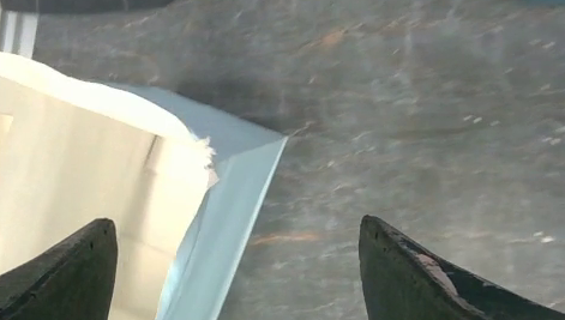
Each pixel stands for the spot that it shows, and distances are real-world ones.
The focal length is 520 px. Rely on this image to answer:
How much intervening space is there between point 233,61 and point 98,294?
34.4 centimetres

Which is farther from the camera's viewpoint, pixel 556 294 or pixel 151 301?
pixel 151 301

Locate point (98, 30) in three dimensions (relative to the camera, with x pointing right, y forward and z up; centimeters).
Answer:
(-16.6, 45.8, 11.7)

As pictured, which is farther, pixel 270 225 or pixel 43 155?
pixel 270 225

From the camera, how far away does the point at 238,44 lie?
445 mm

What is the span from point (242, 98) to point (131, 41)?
114mm

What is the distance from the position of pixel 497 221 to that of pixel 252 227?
201 millimetres

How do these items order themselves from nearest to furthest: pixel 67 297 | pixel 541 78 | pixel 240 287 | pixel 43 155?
pixel 67 297, pixel 43 155, pixel 541 78, pixel 240 287

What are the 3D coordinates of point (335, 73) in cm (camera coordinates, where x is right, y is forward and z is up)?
(4.3, 43.7, 7.2)

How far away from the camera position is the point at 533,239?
431 mm

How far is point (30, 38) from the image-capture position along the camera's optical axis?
470 millimetres

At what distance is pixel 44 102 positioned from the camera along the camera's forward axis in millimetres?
269

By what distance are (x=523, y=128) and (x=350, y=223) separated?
0.155 metres

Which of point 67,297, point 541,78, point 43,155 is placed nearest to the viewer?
point 67,297

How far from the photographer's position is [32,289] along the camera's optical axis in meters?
0.090

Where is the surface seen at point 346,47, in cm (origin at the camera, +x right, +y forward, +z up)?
(5.1, 43.5, 9.3)

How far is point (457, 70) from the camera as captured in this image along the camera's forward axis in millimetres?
427

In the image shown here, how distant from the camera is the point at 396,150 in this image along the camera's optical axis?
1.434ft

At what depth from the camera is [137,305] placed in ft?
1.543

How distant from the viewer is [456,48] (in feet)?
1.397

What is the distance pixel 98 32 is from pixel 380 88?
0.253 meters

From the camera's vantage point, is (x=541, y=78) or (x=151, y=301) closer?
(x=541, y=78)

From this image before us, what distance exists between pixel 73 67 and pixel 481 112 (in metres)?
0.355
